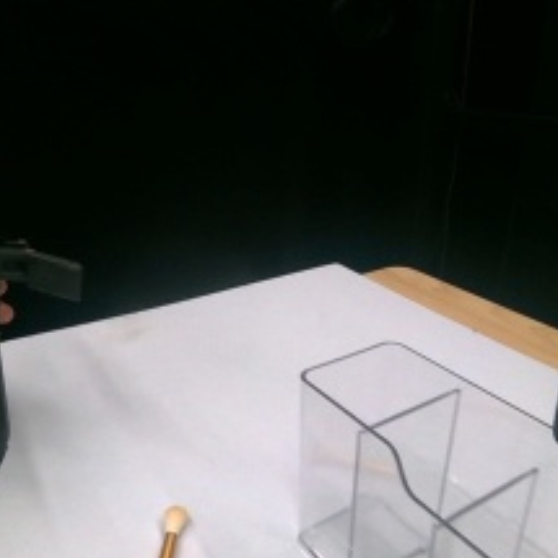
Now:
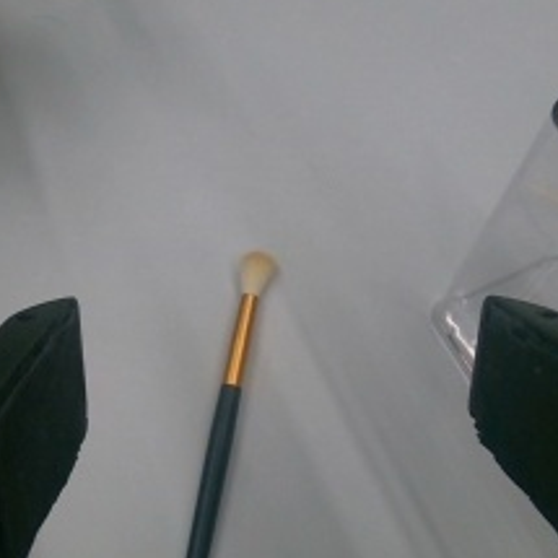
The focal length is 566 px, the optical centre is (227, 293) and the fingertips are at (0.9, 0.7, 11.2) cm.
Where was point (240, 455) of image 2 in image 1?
out of view
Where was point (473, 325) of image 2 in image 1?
[322, 540]
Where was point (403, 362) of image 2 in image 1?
out of view
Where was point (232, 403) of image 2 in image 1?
out of view
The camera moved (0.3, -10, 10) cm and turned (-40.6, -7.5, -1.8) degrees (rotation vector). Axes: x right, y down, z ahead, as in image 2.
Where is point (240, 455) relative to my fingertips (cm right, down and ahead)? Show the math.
Match in image 1: out of view, so can't triangulate
Depth by eye ≈ 19.0 cm
Right of the camera = (x - centre x) × depth / focal length = (240 - 227) × 19.0 / 566 = 0.4 cm
Down from the camera = (y - centre y) × depth / focal length = (455 - 293) × 19.0 / 566 = 5.4 cm
Offset = (right, down, depth) - fingertips = (0.4, 5.4, 19.0) - (0.9, 0.7, 11.2) = (-0.5, 4.7, 7.8) cm
Would closing now pinch that exact spot? no
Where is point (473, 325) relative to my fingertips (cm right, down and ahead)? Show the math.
Match in image 1: (322, 540)
Lens distortion: small
With the camera's turn undone = (322, 540) rotated by (40.6, 7.5, 1.8) degrees = (396, 124)
Parallax in y = 124 - 325 = -201 px
Pixels from centre = 124 - 293 = -169 px
Depth = (focal length × move down - pixels from centre × move ahead) / parallax = (566 × (-10) - (-169) × 10) / (-201) = (-5660 - (-1690)) / (-201) = -3970 / (-201) = 19.8 cm
Right of the camera = (x - centre x) × depth / focal length = (473 - 227) × 19.8 / 566 = 8.6 cm
Down from the camera = (y - centre y) × depth / focal length = (325 - 293) × 19.8 / 566 = 1.1 cm
Offset = (right, down, depth) - fingertips = (8.6, 1.1, 19.8) - (0.9, 0.7, 11.2) = (7.7, 0.4, 8.6) cm
Would closing now pinch that exact spot? no
